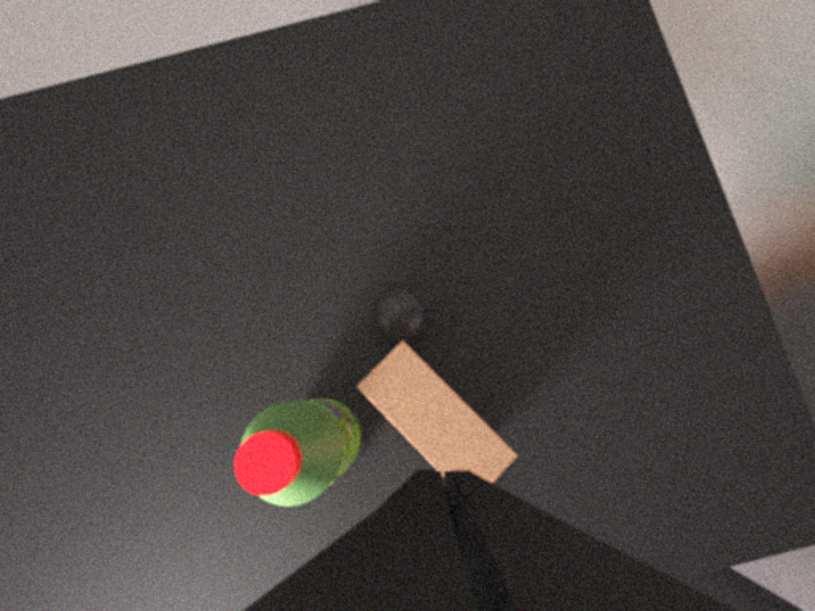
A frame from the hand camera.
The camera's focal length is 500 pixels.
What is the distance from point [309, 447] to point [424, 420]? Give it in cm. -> 6.3
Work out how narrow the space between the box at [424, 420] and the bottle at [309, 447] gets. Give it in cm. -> 2.6
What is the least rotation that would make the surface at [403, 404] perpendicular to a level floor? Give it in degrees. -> 90
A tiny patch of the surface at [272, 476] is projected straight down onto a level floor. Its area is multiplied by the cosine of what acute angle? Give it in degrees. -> 0
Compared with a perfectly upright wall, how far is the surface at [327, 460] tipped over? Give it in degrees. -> 30
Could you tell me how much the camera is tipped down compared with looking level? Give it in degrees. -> 80
